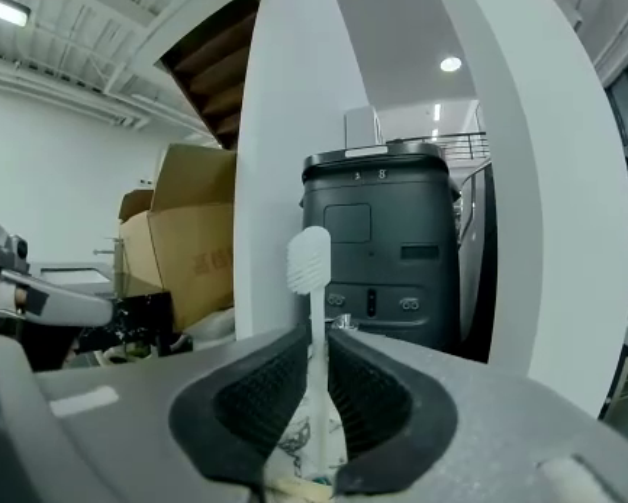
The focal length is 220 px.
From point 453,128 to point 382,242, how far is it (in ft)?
17.467

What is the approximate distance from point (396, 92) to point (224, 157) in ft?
16.462

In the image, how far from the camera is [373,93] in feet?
13.495

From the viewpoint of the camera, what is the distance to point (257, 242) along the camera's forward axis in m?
0.794

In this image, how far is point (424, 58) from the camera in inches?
119.08

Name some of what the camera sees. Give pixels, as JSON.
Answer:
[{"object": "white toothbrush", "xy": [316, 294]}]

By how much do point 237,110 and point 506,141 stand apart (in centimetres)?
228.8

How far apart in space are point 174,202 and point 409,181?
0.790 metres

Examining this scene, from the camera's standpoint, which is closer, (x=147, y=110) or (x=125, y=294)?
(x=125, y=294)

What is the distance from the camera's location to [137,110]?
190.2 cm

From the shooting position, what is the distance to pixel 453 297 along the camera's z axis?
60.1 centimetres

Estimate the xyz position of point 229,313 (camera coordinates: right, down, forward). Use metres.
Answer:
(-0.382, 0.289, 0.962)

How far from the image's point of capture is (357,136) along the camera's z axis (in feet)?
5.307

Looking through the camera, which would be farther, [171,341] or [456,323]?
[171,341]

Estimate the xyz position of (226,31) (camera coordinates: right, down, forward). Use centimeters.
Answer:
(-68.2, -164.9, 112.1)

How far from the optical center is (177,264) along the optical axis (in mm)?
732

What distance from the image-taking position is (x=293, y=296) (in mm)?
1034

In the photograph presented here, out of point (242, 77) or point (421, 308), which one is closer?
point (421, 308)
